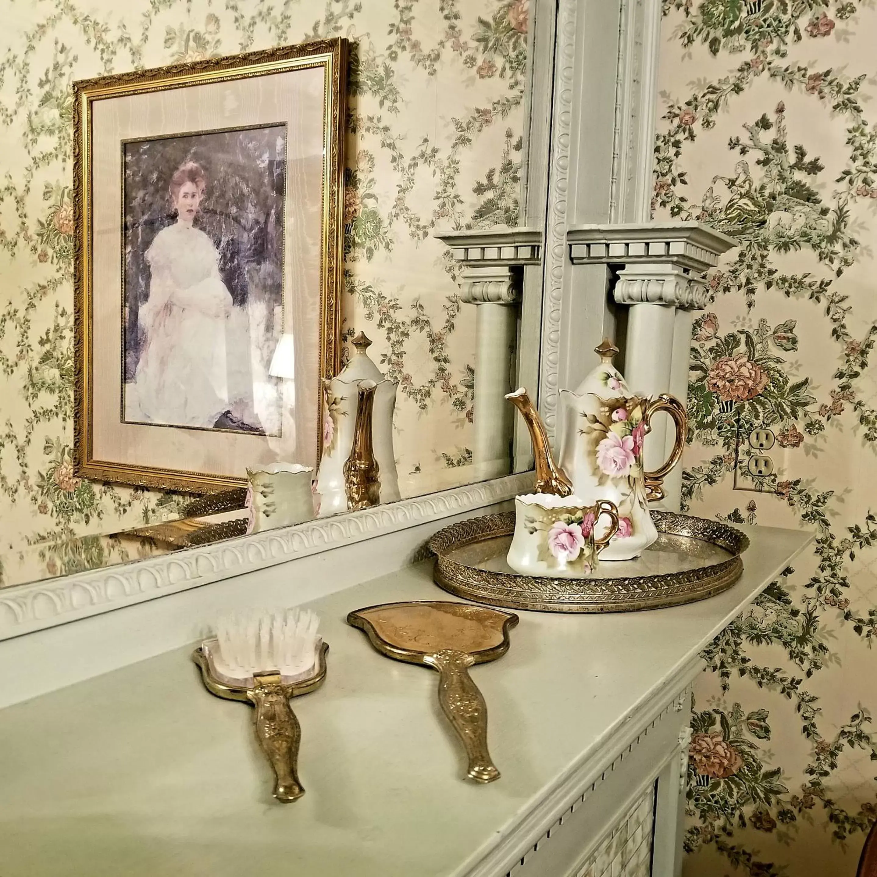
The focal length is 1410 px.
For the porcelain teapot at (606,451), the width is 0.18 m.
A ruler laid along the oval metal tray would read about 0.33 m.
